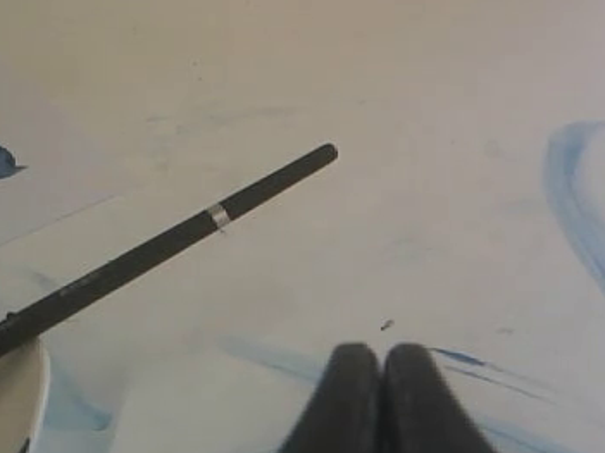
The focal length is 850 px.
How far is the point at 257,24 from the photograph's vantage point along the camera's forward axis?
593mm

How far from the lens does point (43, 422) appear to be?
32.5cm

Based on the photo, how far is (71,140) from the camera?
48.1 centimetres

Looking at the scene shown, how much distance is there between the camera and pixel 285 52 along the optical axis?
55.7cm

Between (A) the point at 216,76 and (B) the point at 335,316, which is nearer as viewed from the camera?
(B) the point at 335,316

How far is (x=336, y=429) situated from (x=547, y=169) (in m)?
0.366

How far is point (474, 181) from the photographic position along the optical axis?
43.0 centimetres

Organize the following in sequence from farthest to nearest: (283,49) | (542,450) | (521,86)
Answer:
(283,49) > (521,86) > (542,450)

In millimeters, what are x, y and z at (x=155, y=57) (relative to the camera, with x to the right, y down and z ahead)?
(-95, -110, 558)

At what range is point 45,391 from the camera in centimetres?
30.7

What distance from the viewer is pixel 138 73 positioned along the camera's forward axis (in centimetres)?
54.4

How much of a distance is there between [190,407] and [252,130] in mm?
199

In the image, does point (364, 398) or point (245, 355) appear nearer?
point (364, 398)

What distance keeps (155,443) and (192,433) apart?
0.51 inches

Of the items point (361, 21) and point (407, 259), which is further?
point (361, 21)

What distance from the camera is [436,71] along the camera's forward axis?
1.734 feet

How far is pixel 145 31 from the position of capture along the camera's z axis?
1.944 ft

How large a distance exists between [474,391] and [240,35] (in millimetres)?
341

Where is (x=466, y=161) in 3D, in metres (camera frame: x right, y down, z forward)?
(0.087, -0.035, 0.446)

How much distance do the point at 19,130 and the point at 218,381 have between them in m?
0.232

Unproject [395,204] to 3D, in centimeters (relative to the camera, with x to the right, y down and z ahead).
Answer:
(4.6, -1.1, 41.9)

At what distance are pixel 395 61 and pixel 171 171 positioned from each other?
0.175m

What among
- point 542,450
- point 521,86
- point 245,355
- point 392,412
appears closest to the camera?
point 392,412
